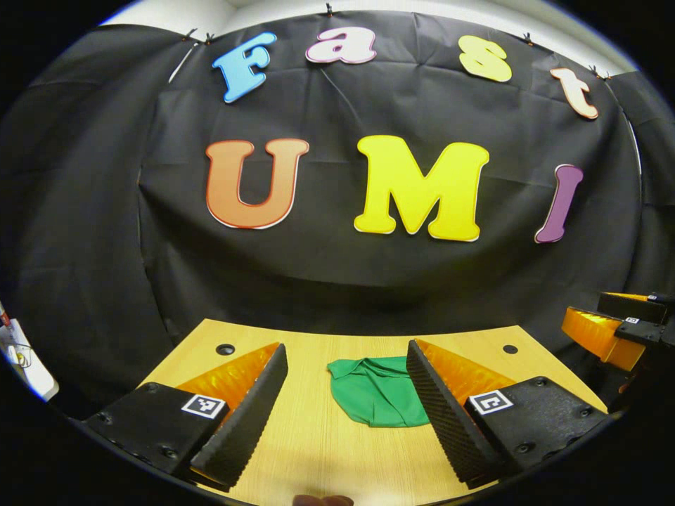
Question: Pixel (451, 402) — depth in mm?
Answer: 71 mm, roughly.

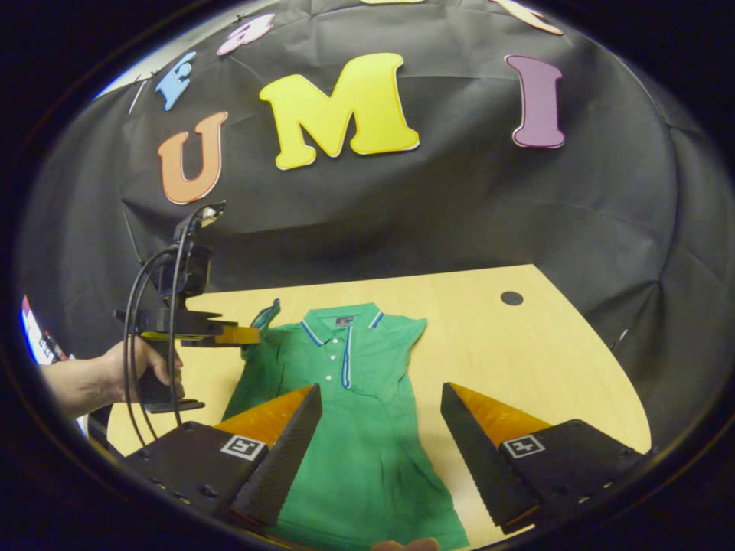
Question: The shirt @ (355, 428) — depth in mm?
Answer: 285 mm, roughly.

